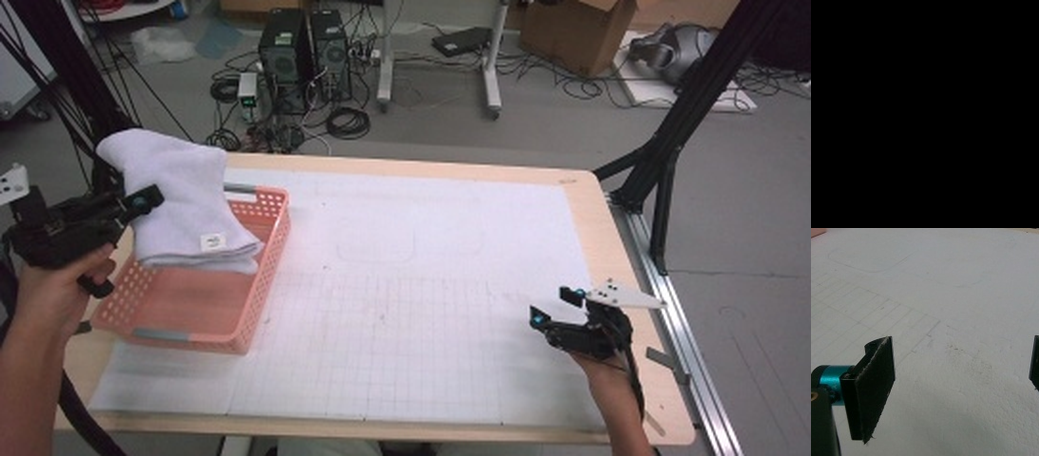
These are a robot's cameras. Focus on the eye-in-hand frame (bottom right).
Q1. Report the depth value at point (836, 322). Tell me briefly.
A1. I'd estimate 240 mm.

Q2. Distance from camera: which is greater, point (977, 258) or point (985, 336)? Tell me briefly.
A2. It would be point (977, 258).

Q3. Which is more close to camera, point (996, 428) or point (979, 365)? Tell me briefly.
A3. The closer one is point (996, 428).

